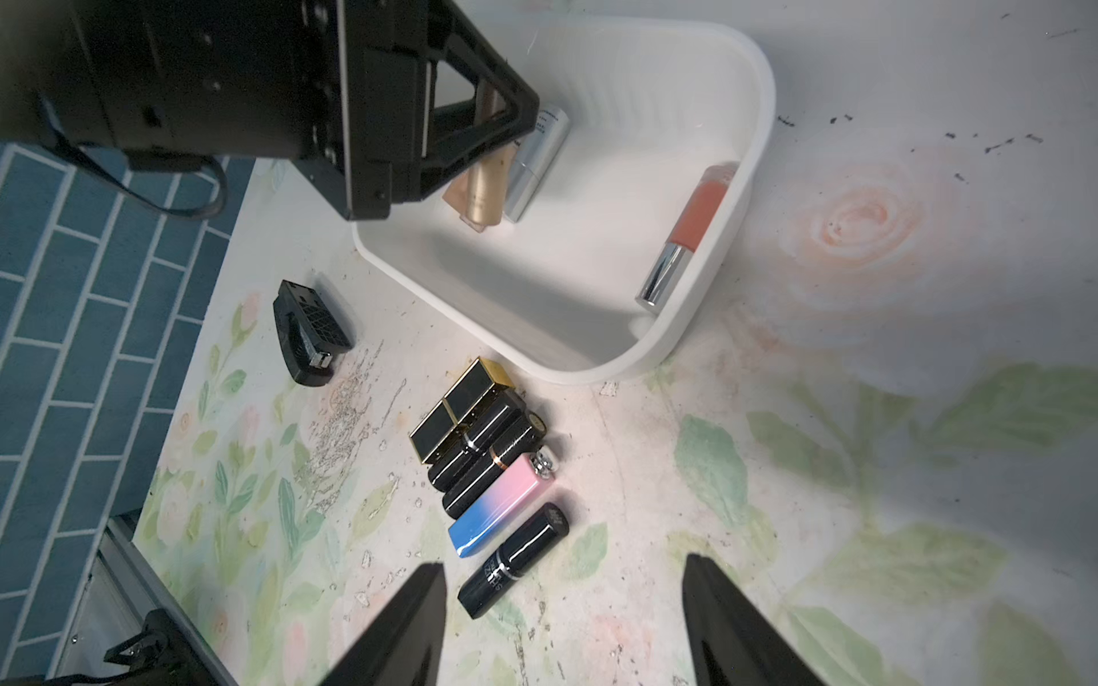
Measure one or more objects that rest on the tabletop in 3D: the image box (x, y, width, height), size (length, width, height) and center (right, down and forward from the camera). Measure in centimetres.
- black lipstick tube: [442, 412, 104, 107], [8.0, 1.6, 2.0], [-3.2, 7.2, 23.9] cm
- black and gold lipstick: [409, 358, 105, 106], [7.7, 2.4, 2.3], [-5.6, 4.4, 25.8] cm

